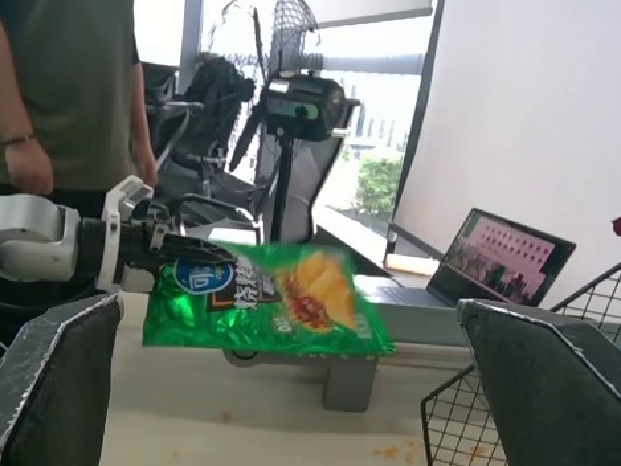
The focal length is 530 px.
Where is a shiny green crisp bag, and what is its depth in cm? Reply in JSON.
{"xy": [289, 299], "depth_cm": 46.1}
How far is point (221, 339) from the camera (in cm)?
41.6
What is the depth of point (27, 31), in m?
0.921
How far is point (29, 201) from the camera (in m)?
0.405
